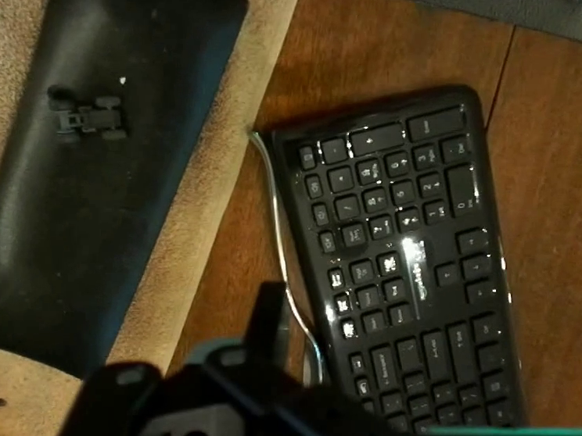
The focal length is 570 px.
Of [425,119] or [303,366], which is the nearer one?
[425,119]

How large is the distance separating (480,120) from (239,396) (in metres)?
0.310

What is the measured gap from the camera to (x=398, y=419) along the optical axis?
0.405m

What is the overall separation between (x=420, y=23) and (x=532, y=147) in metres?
0.113

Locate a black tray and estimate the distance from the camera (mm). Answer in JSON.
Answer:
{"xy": [92, 162], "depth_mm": 366}

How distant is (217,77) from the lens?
348 millimetres

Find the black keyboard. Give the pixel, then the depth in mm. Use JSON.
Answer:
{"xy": [413, 270], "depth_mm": 383}

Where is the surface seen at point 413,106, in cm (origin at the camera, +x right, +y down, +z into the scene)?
(7.8, -7.0, 36.1)

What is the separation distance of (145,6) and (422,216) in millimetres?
212

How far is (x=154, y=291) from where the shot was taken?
0.394m

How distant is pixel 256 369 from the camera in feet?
0.367

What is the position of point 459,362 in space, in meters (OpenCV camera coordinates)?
(0.121, 0.104, 0.400)

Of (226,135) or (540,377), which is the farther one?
(540,377)

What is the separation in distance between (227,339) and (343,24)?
227 mm

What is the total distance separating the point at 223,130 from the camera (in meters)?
0.367

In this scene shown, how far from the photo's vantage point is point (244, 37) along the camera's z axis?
355 millimetres

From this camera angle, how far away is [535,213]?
395 mm

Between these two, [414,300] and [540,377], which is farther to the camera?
[540,377]

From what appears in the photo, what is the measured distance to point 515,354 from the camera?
40.8cm
